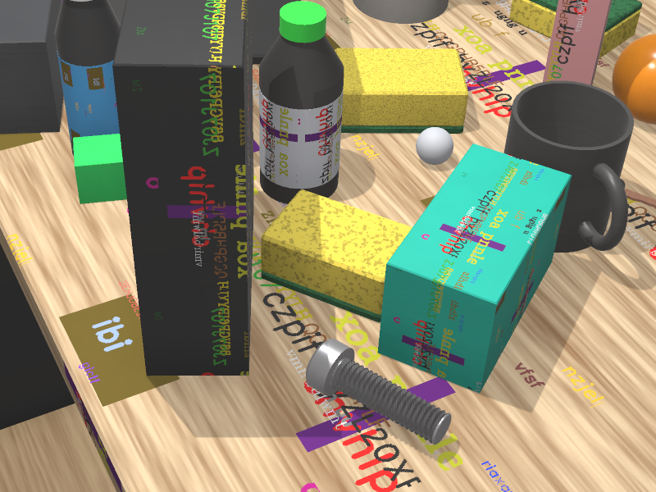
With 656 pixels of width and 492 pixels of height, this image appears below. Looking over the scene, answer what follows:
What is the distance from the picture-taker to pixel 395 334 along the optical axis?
2.130 feet

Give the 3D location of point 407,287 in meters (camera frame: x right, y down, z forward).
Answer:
(0.045, 0.023, 0.621)

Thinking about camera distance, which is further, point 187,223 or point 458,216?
point 458,216

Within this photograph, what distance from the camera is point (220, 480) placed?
1.947 feet

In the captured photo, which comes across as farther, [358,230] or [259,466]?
[358,230]

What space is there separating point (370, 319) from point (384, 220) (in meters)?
0.065

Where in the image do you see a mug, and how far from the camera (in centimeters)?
[587,167], 69.5 centimeters

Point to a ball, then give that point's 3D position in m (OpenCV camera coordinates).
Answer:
(435, 145), at (0.077, -0.072, 0.791)

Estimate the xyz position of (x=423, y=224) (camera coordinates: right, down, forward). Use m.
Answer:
(0.056, -0.013, 0.644)

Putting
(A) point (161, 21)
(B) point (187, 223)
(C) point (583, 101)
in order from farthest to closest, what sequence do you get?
(C) point (583, 101) → (B) point (187, 223) → (A) point (161, 21)

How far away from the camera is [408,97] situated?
81.6 centimetres

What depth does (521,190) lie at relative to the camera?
0.671m

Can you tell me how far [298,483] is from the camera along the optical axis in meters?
0.594

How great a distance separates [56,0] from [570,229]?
1.388 ft

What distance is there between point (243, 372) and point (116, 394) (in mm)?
75

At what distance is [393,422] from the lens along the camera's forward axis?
627 millimetres

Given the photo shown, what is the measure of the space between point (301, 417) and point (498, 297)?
132 mm

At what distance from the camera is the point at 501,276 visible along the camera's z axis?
2.009 feet

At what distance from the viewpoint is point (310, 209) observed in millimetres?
709
